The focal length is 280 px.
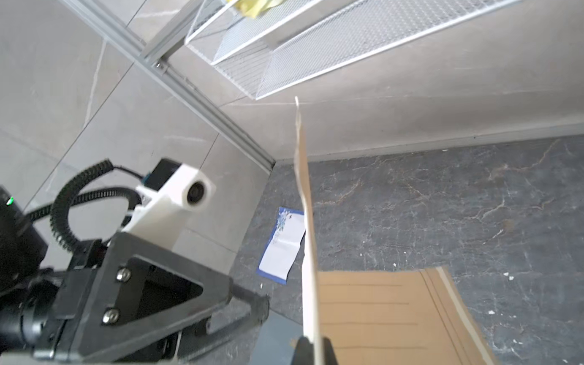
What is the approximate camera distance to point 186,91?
763 mm

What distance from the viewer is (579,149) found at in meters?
0.373

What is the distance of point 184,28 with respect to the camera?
550mm

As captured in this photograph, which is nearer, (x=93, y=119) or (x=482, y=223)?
(x=482, y=223)

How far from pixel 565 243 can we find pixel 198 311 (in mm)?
444

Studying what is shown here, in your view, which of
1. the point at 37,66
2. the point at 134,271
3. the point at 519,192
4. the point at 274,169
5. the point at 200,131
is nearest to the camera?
the point at 134,271

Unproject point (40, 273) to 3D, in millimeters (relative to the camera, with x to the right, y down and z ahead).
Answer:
(-178, 61, 220)

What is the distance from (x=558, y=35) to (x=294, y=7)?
33.1 centimetres

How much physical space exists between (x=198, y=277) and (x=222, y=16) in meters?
0.372

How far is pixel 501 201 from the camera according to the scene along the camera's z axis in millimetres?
410

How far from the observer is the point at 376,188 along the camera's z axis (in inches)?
23.10

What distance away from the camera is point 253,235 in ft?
2.584

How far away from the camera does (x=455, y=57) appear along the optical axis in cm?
40.6

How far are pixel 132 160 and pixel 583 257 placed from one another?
834mm

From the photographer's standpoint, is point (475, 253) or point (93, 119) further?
point (93, 119)

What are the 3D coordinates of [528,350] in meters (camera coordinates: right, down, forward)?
(0.287, 0.190, 0.313)

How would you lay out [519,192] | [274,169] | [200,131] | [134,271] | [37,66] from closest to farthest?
[134,271] → [519,192] → [37,66] → [200,131] → [274,169]

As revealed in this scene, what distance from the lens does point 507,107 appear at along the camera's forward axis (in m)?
0.436

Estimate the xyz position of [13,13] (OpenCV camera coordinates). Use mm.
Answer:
(-504, -288, 577)

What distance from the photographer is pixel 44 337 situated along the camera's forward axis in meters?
0.165

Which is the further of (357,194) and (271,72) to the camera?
(357,194)

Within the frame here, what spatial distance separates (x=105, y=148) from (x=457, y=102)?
0.721 m

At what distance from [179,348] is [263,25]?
1.088ft
